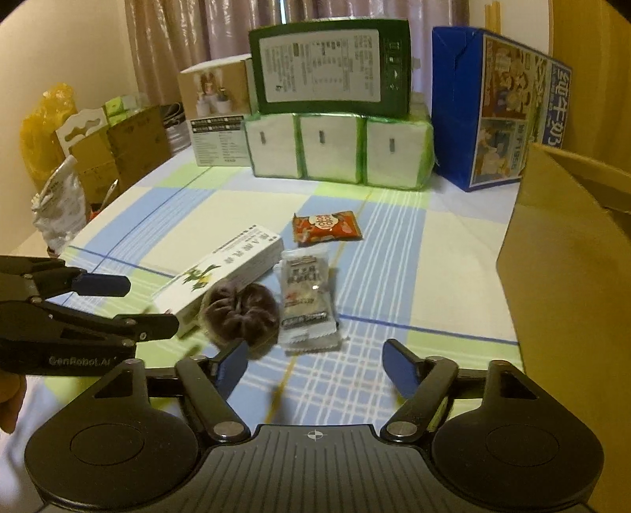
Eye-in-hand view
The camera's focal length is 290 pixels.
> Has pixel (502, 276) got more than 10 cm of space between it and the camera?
Yes
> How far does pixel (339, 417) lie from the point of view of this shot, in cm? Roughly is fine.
17
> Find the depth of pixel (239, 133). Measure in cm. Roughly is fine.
42
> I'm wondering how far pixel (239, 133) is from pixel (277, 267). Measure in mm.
273
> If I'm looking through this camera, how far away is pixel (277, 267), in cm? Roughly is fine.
27
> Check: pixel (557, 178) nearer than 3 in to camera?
No
